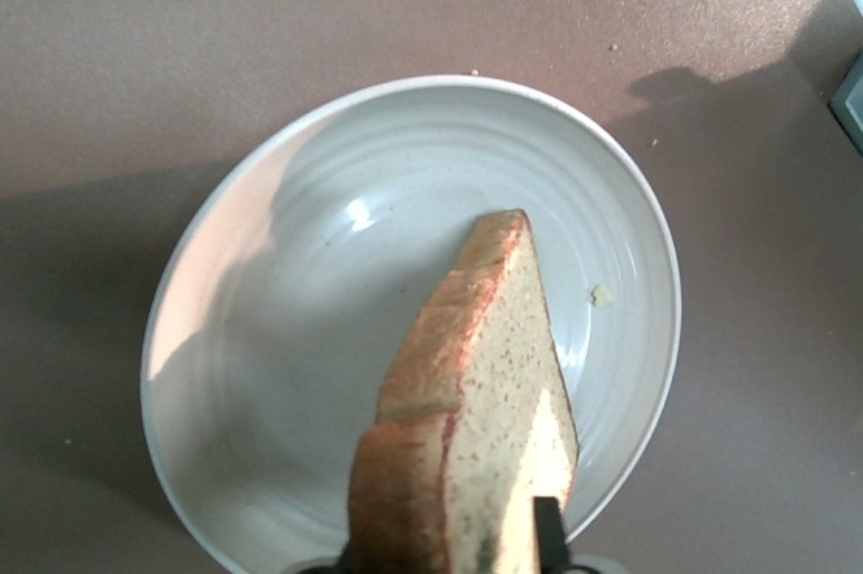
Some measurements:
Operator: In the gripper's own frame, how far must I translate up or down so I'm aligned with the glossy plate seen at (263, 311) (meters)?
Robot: 0.057 meters up.
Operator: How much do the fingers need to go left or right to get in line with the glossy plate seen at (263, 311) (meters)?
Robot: 0.067 meters left.
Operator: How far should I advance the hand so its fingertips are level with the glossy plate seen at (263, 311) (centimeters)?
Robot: 3.5 centimeters.
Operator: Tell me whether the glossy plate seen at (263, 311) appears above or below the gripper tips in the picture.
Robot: Above.
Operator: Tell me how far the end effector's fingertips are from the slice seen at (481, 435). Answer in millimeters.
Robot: 49 millimeters.
